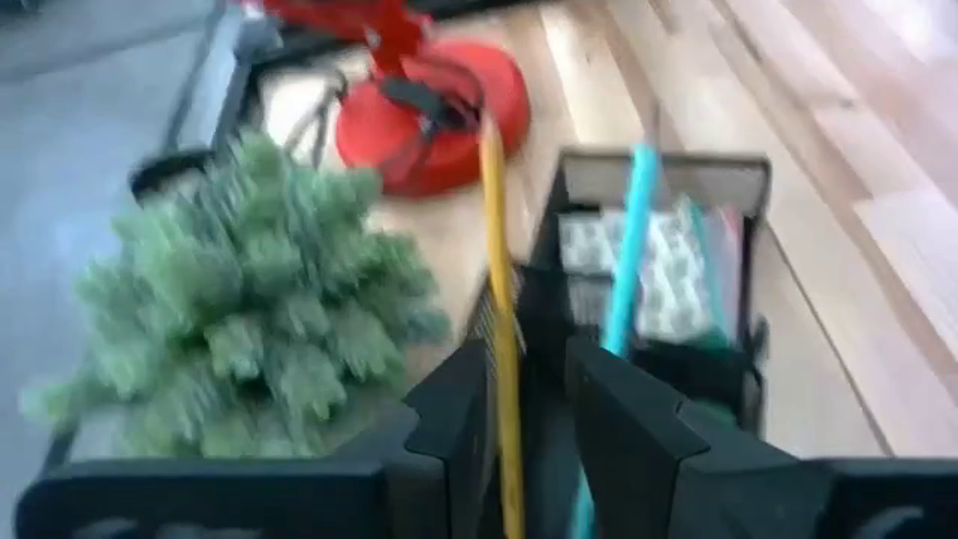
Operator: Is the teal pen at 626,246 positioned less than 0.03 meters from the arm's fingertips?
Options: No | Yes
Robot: No
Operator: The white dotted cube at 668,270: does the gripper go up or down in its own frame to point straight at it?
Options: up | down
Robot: down
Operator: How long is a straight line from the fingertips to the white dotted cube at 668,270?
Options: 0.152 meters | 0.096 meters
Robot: 0.152 meters
